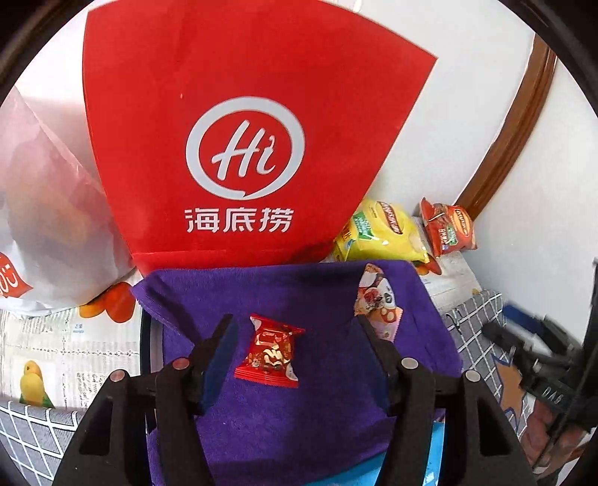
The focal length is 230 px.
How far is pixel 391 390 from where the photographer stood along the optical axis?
65mm

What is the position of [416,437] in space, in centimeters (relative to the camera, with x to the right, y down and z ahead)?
(3.3, 4.8, 4.1)

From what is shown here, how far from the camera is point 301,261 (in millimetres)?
264

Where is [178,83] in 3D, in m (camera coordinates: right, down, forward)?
(-0.066, -0.100, 0.089)

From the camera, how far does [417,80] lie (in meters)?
0.108

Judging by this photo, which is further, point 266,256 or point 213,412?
point 266,256

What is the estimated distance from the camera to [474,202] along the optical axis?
0.459m

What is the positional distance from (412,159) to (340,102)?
30.7 centimetres

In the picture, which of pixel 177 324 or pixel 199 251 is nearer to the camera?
pixel 177 324

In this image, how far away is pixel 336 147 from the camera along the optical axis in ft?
0.508

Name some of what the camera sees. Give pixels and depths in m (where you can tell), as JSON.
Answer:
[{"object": "small red snack packet", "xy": [272, 351], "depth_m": 0.192}, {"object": "purple cloth", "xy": [329, 419], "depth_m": 0.182}, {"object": "tall red paper bag", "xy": [247, 150], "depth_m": 0.143}, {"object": "white plastic bag", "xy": [45, 232]}, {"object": "pink panda snack packet", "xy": [376, 299], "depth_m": 0.217}]

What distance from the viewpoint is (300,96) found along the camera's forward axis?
0.384 ft

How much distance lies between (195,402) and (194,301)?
0.172 m

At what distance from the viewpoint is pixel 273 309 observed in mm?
241

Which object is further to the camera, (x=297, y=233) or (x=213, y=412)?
(x=297, y=233)

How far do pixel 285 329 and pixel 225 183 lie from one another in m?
0.141

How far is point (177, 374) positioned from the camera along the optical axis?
6.7 cm
